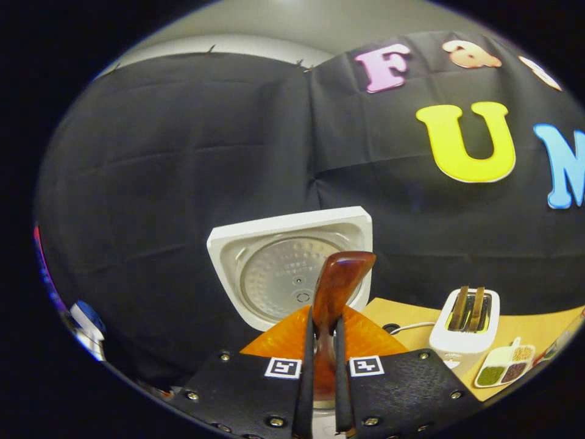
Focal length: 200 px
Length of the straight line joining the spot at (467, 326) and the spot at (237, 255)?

0.378 m.

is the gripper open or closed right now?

Closed around a brown object

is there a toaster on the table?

Yes, there's a white toaster on the right side of the table.

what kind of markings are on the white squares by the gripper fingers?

Black-and-white fiducial marker patterns

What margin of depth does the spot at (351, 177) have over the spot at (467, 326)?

0.535 m.

